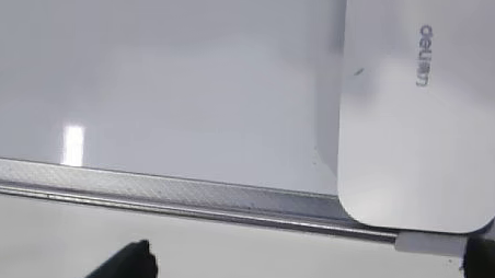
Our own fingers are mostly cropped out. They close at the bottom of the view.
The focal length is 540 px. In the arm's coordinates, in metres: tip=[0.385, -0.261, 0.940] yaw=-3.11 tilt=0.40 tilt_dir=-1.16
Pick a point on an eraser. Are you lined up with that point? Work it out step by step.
Eraser: pixel (425, 71)
Spot straight below the gripper: (339, 210)
Error right in the image ≈ 0.033 m
Error up in the image ≈ 0.054 m
Image right, in the arm's axes = (cos(yaw), sin(yaw)) = (cos(-3.11), sin(-3.11)) = (-1.000, -0.032)
Image up, in the arm's axes = (-sin(yaw), cos(yaw)) = (0.032, -1.000)
Move = error right · image right + error up · image up = 0.033 · (-1.000, -0.032) + 0.054 · (0.032, -1.000) = (-0.031, -0.055) m
Target = tip + move = (0.385, -0.261) + (-0.031, -0.055) = (0.354, -0.316) m
Distance to move = √((-0.031)² + (-0.055)²) = 0.063 m
Lined up (within 0.02 m)? 0.063 ≥ 0.02, so no
